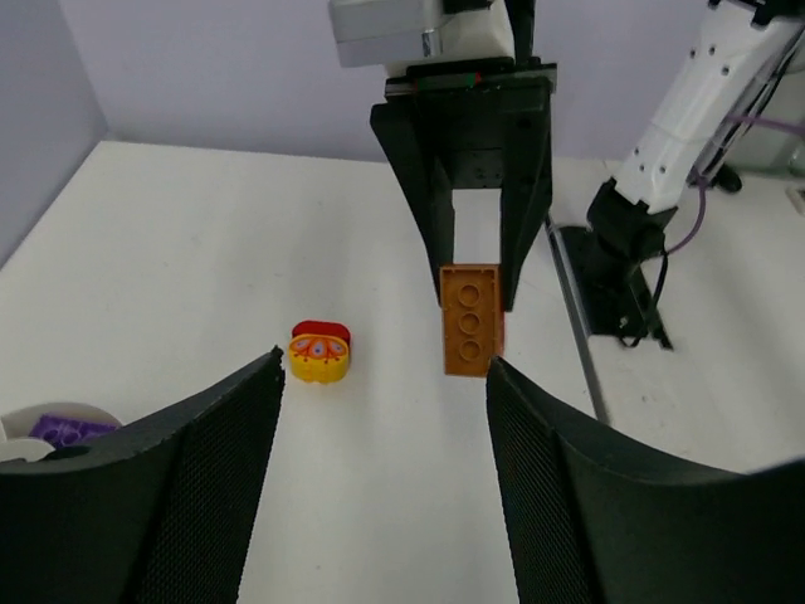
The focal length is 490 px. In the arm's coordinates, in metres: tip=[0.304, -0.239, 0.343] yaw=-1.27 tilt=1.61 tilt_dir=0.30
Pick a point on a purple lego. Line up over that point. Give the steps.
Purple lego: at (69, 432)
Where the gripper would land: (369, 598)
Error right in the picture ~ -0.242 m
Error up in the picture ~ 0.092 m
Picture right, in the arm's axes = (cos(yaw), sin(yaw)) = (cos(-1.27), sin(-1.27)) = (0.296, -0.955)
Picture up, in the arm's axes = (-sin(yaw), cos(yaw)) = (0.955, 0.296)
Move = error right * picture right + error up * picture up = -0.242 * (0.296, -0.955) + 0.092 * (0.955, 0.296) = (0.016, 0.258) m
Goal = tip + move = (0.304, -0.239) + (0.016, 0.258) = (0.320, 0.019) m
Length of the move = sqrt(0.016**2 + 0.258**2) = 0.258 m
Lined up before moving (within 0.02 m)? 0.258 >= 0.02, so no
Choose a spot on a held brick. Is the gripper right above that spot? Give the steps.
Held brick: at (472, 318)
Where the gripper would land: (369, 598)
Error right in the picture ~ 0.051 m
Error up in the picture ~ 0.092 m
Picture right, in the arm's axes = (cos(yaw), sin(yaw)) = (cos(-1.27), sin(-1.27)) = (0.296, -0.955)
Picture up, in the arm's axes = (-sin(yaw), cos(yaw)) = (0.955, 0.296)
Move = error right * picture right + error up * picture up = 0.051 * (0.296, -0.955) + 0.092 * (0.955, 0.296) = (0.103, -0.021) m
Goal = tip + move = (0.304, -0.239) + (0.103, -0.021) = (0.407, -0.260) m
Length of the move = sqrt(0.103**2 + (-0.021)**2) = 0.105 m
Lined up (within 0.02 m)? 0.105 >= 0.02, so no
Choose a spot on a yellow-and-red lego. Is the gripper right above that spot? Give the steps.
Yellow-and-red lego: at (321, 354)
Where the gripper would land: (369, 598)
Error right in the picture ~ -0.061 m
Error up in the picture ~ 0.217 m
Picture right, in the arm's axes = (cos(yaw), sin(yaw)) = (cos(-1.27), sin(-1.27)) = (0.296, -0.955)
Picture up, in the arm's axes = (-sin(yaw), cos(yaw)) = (0.955, 0.296)
Move = error right * picture right + error up * picture up = -0.061 * (0.296, -0.955) + 0.217 * (0.955, 0.296) = (0.189, 0.122) m
Goal = tip + move = (0.304, -0.239) + (0.189, 0.122) = (0.493, -0.117) m
Length of the move = sqrt(0.189**2 + 0.122**2) = 0.225 m
Lined up (within 0.02 m)? 0.225 >= 0.02, so no
